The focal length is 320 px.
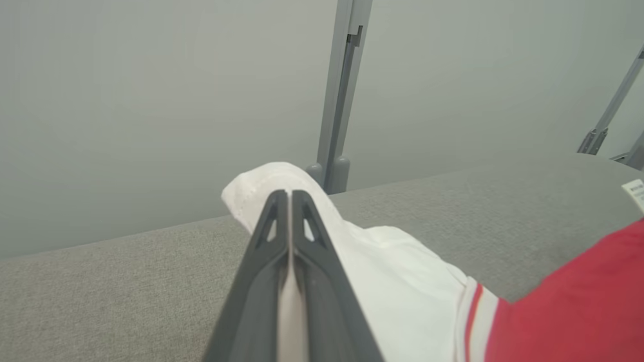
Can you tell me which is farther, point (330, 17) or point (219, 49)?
point (330, 17)

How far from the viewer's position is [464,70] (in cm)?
72.6

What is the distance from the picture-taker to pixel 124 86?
425mm

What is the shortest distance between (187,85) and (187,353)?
1.303ft

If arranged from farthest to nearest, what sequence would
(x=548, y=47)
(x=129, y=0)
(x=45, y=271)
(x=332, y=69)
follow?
1. (x=548, y=47)
2. (x=332, y=69)
3. (x=129, y=0)
4. (x=45, y=271)

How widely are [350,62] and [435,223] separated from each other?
1.201 ft

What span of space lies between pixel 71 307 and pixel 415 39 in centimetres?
66.5

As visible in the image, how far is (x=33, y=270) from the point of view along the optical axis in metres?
0.224

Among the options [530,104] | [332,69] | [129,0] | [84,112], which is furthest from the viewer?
[530,104]

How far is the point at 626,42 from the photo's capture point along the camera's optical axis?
93.9 centimetres

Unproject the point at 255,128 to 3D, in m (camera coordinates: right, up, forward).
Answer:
(-0.118, 0.095, 0.561)

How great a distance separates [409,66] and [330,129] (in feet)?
0.679

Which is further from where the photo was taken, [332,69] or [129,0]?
[332,69]

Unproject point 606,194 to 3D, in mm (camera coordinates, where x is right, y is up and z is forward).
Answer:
(419, -20, 482)

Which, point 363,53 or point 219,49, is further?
point 363,53

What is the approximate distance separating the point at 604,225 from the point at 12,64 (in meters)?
0.758

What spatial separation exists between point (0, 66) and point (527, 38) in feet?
3.258

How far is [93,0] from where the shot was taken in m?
0.360

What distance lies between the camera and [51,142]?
1.359ft

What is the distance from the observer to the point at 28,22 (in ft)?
1.110

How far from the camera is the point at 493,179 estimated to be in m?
0.473

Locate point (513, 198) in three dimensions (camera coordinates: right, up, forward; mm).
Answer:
(249, -22, 427)

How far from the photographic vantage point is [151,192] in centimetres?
52.7
